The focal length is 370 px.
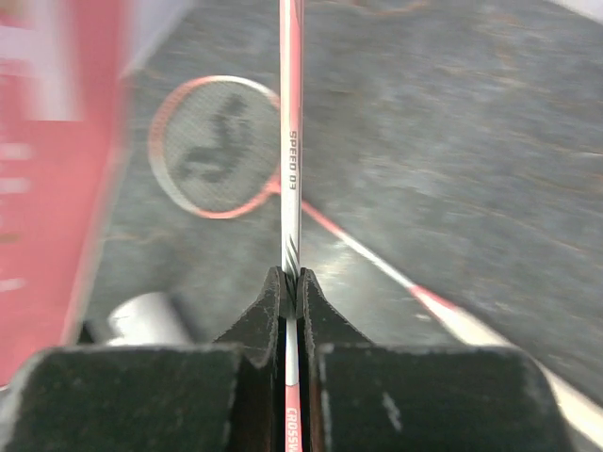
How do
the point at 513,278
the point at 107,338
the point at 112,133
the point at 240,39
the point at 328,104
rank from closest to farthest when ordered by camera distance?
the point at 112,133 < the point at 513,278 < the point at 328,104 < the point at 107,338 < the point at 240,39

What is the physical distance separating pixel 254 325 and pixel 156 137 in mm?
538

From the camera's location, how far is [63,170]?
0.272 meters

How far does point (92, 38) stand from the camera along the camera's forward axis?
25.5 cm

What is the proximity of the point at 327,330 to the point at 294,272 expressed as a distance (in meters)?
0.050

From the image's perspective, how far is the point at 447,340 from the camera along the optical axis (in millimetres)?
367

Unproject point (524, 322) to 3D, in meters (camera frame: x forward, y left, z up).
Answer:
(0.347, -0.213, -0.091)

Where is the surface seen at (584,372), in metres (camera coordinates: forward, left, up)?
(0.323, -0.252, -0.129)

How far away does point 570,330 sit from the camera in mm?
332

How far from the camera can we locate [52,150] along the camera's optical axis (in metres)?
0.260

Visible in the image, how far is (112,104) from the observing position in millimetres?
284

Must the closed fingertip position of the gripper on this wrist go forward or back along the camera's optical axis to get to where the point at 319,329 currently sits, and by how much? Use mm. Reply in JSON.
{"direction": "back", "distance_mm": 62}

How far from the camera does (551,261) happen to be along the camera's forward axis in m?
0.350

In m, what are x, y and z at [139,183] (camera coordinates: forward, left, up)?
(0.560, 0.244, 0.067)

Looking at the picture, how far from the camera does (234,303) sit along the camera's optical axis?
18.09 inches

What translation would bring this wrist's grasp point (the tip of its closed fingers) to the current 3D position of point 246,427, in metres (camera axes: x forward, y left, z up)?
(-0.107, 0.004, -0.002)

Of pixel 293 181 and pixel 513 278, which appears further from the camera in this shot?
pixel 513 278

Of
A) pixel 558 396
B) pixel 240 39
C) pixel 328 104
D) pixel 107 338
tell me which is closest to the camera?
pixel 558 396

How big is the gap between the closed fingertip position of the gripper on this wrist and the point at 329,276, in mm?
280

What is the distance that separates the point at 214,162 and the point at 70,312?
262 millimetres

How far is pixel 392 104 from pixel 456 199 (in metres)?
0.140

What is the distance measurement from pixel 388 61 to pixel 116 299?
49.2 cm

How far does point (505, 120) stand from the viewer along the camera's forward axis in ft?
1.288

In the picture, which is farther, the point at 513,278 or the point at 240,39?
the point at 240,39

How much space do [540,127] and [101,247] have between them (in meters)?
0.598

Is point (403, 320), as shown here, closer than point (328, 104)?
Yes

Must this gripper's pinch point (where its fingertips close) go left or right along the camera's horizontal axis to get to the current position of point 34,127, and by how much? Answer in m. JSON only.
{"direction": "left", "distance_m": 0.176}
